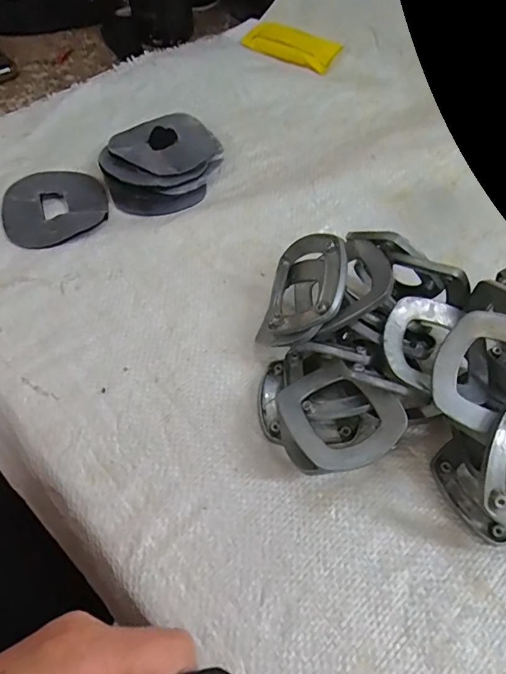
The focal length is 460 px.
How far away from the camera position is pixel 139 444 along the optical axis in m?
0.265

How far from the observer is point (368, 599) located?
226mm

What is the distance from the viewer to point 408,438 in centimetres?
26.9

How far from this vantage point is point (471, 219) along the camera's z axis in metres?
0.365

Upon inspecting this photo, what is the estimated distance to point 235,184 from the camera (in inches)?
15.20

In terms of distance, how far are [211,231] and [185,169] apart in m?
0.060

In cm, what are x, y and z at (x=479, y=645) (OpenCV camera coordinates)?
(10.6, 14.4, 21.6)

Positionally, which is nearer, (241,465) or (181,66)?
(241,465)

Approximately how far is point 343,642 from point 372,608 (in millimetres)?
21

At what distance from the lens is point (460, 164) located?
1.278 feet

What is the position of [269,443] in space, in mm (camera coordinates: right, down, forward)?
(10, 62, 268)

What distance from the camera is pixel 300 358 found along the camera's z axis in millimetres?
284

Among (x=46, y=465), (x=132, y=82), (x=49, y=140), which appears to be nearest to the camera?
(x=46, y=465)

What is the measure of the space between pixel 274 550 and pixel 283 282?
0.158 meters

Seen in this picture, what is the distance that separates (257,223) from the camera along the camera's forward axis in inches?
14.05

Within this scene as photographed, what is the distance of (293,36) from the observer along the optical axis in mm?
501

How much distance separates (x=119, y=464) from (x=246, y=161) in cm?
27.6

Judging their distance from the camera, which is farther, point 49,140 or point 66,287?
point 49,140

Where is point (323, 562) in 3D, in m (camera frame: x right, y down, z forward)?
(0.036, 0.115, 0.234)

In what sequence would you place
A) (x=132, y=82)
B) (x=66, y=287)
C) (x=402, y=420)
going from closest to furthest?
(x=402, y=420), (x=66, y=287), (x=132, y=82)

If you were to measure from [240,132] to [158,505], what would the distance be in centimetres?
33.4

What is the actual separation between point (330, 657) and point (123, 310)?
231mm

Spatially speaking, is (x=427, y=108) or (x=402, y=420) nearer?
(x=402, y=420)
